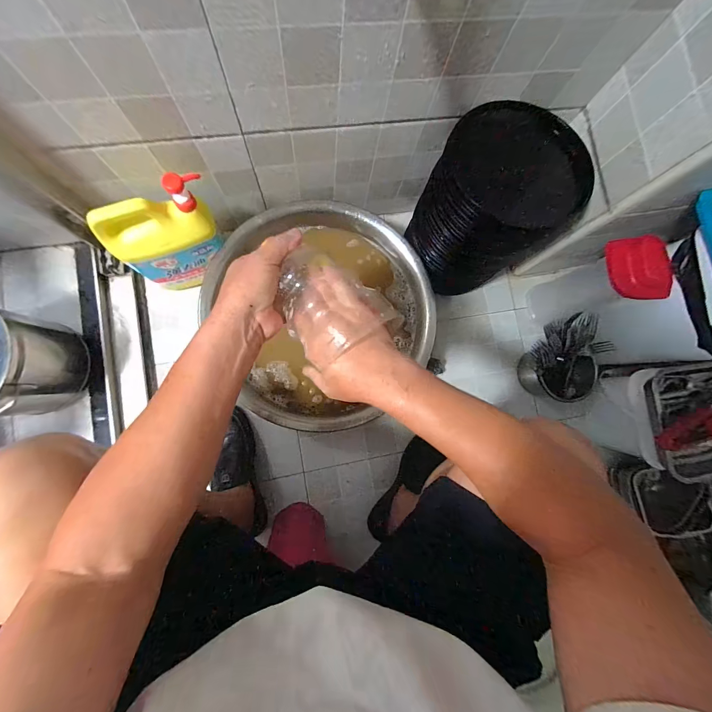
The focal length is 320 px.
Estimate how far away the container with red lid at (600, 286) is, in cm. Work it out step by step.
Edges: (527, 297), (671, 266)
Actual size ≈ 32.3 cm
Apparent size = √((671 - 527)² + (297 - 266)²) = 147 px
Depth = focal length × actual size / apparent size = 320 × 32.3 / 147 = 70.3 cm
